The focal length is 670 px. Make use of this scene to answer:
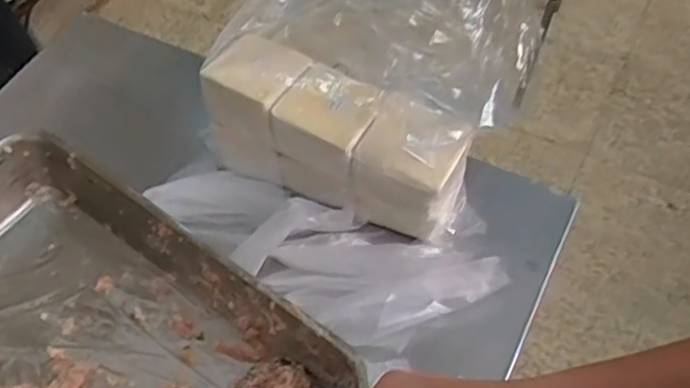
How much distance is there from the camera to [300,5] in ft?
2.269

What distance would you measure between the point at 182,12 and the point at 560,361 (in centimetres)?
163.3

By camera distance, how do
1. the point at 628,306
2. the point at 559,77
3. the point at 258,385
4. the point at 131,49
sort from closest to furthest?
the point at 258,385 → the point at 131,49 → the point at 628,306 → the point at 559,77

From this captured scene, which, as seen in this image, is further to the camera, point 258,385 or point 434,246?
point 434,246

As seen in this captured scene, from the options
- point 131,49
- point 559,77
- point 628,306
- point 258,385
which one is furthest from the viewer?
point 559,77

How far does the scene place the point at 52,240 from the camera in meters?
0.733

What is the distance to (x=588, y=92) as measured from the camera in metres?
2.385

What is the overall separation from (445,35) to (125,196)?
399mm

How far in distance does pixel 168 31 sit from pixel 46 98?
4.595ft

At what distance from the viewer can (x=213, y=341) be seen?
671mm

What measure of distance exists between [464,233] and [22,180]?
0.504 metres

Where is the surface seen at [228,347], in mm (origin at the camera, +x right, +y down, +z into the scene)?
(-119, 157, 665)

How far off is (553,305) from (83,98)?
1317mm

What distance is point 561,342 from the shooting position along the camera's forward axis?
173.7cm

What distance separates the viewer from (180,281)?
2.280 ft

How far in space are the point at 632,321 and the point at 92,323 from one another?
5.089ft

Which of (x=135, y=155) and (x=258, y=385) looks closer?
(x=258, y=385)

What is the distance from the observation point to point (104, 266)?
28.30 inches

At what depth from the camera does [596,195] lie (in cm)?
206.9

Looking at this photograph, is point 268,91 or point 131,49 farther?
point 131,49

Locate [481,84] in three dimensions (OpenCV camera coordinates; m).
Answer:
(0.130, -0.103, 0.660)

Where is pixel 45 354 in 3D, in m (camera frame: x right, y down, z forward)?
(-0.307, 0.164, 0.655)

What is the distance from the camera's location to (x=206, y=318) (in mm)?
684
